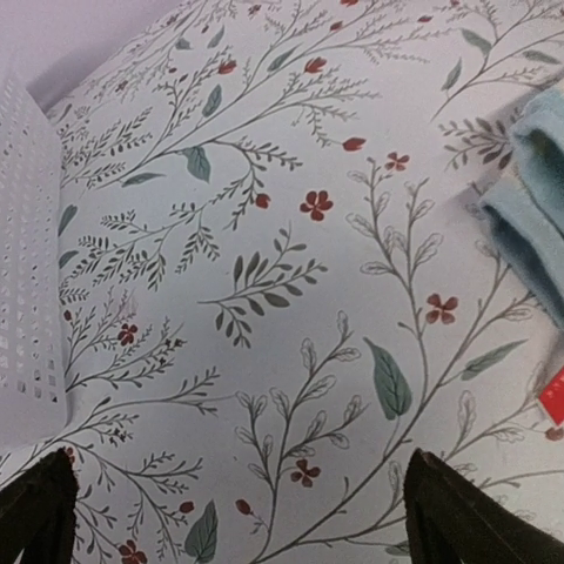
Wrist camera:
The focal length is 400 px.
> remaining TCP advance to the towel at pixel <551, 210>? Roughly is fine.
Close to 2 inches.
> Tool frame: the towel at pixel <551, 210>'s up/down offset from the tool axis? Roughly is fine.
That's 2 inches up, gripper frame.
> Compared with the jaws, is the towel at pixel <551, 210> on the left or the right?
Right!
